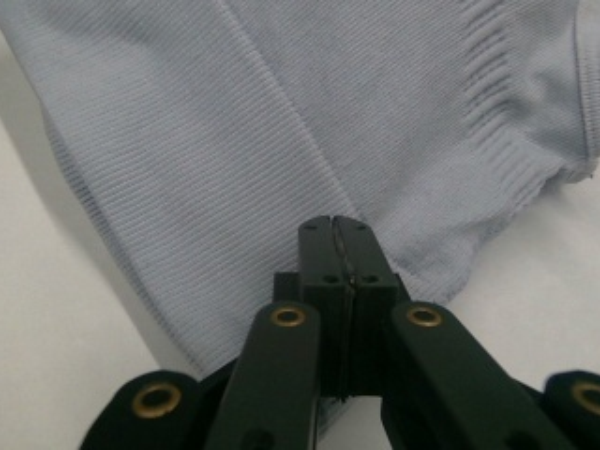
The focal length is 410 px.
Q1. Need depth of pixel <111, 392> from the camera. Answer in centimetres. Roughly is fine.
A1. about 9 cm

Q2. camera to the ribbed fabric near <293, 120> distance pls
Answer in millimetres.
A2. about 93 mm

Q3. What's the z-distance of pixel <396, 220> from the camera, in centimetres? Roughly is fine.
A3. about 10 cm

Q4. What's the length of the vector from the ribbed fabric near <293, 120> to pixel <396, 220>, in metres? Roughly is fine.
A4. about 0.03 m

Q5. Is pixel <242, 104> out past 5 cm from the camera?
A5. yes

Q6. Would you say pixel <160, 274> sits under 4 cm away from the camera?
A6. no

